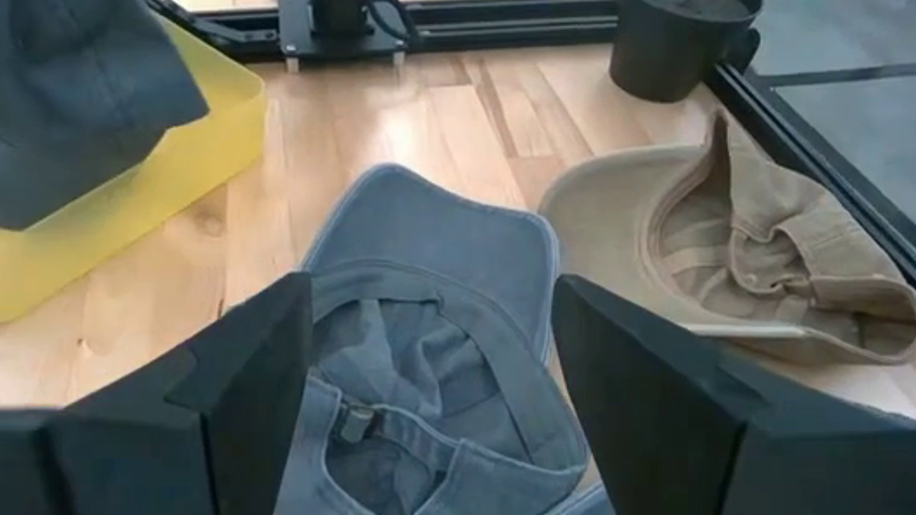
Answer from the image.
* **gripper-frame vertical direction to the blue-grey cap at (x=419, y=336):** Down.
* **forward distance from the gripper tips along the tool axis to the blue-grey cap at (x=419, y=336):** 0.21 m.
